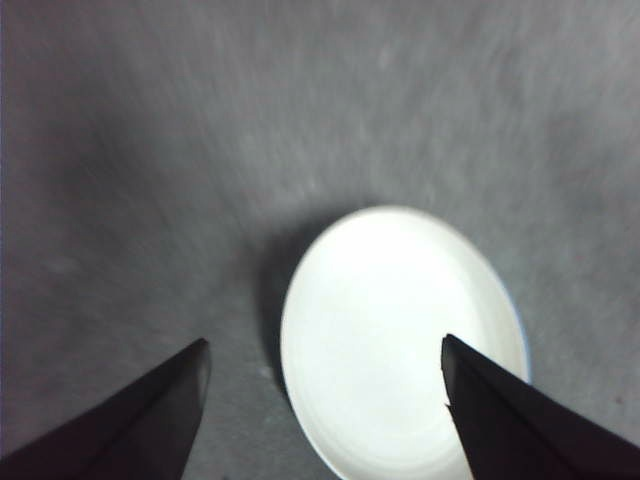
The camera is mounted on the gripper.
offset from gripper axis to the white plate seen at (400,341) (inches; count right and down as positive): [+2.1, +4.8]
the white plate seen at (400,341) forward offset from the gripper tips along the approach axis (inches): 7.5
